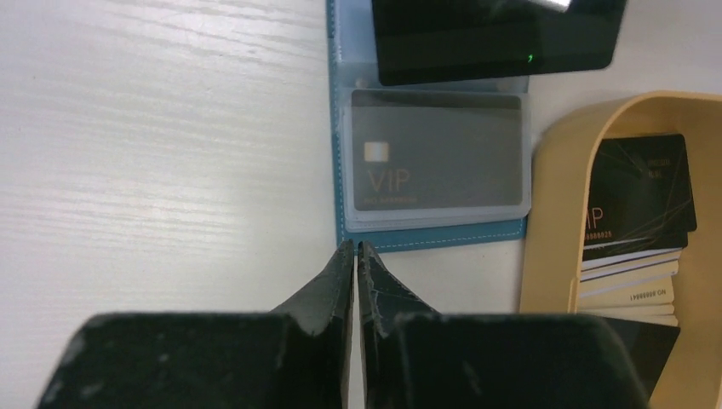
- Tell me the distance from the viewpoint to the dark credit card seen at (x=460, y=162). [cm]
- 17.2 centimetres
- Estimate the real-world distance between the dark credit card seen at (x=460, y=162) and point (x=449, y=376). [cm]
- 15.1 centimetres
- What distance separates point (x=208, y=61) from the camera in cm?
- 15.6 centimetres
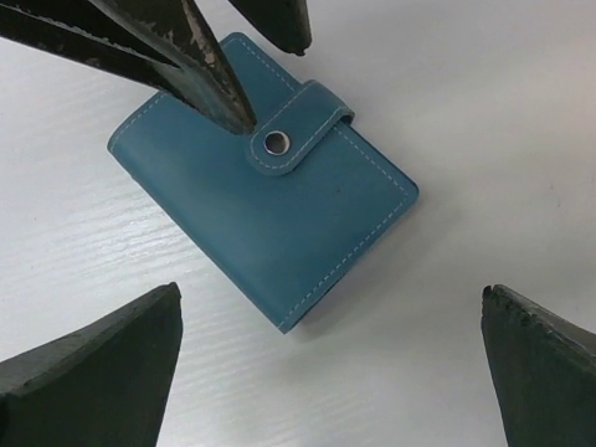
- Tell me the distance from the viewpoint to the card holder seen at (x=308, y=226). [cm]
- 20.0 centimetres
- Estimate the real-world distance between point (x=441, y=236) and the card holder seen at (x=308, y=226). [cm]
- 5.5 centimetres
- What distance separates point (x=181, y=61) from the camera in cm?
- 12.8 centimetres
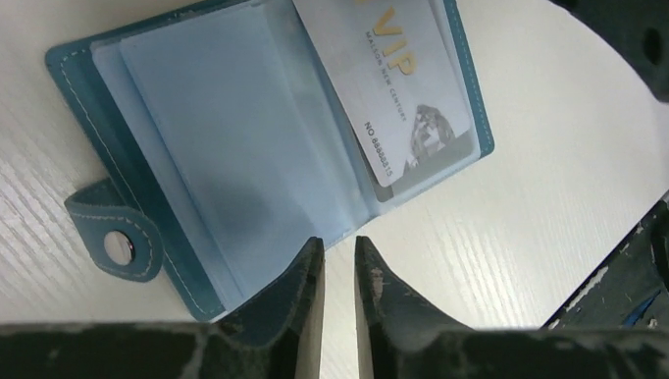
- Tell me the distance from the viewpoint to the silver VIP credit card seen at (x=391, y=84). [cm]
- 17.3 centimetres
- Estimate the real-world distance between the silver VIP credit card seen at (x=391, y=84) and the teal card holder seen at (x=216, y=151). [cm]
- 7.5 centimetres
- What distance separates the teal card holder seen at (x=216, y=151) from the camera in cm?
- 14.5 centimetres
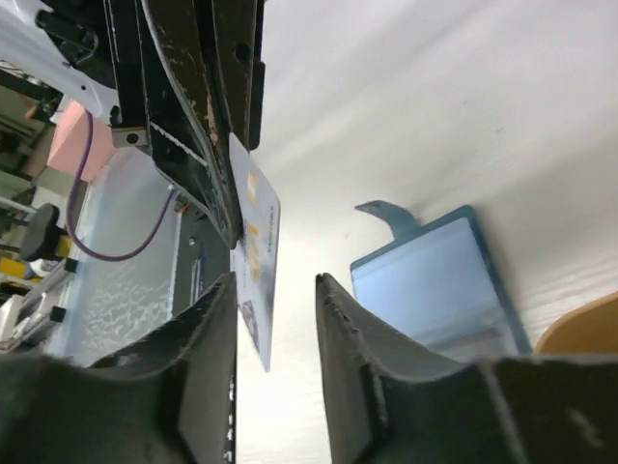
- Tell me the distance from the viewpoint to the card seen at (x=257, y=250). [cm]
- 15.6 centimetres
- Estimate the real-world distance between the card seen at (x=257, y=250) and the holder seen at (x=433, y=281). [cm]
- 16.1 centimetres
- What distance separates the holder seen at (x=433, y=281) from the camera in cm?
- 28.0 centimetres
